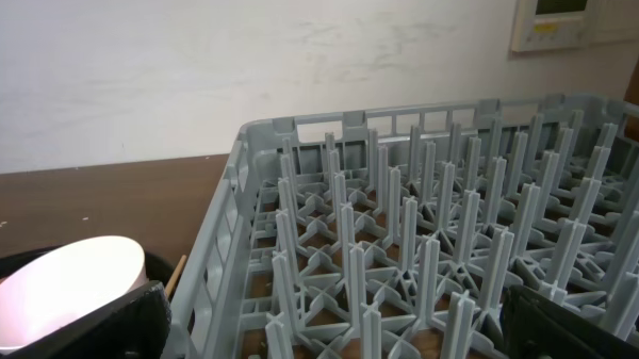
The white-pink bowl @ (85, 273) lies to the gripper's left.
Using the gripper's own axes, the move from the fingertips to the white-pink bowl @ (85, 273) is 240 mm left, 155 mm down and 191 mm forward.
